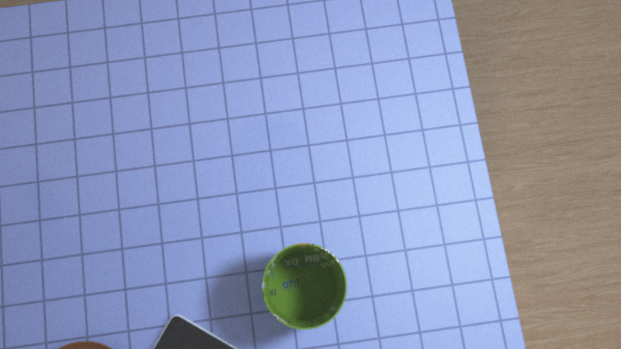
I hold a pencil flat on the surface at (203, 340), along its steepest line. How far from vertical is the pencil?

90 deg

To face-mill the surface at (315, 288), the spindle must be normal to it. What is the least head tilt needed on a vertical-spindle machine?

0 deg

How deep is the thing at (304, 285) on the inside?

9.5 centimeters

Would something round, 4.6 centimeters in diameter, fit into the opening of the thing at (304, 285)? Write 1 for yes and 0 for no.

1

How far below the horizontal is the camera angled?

79 deg

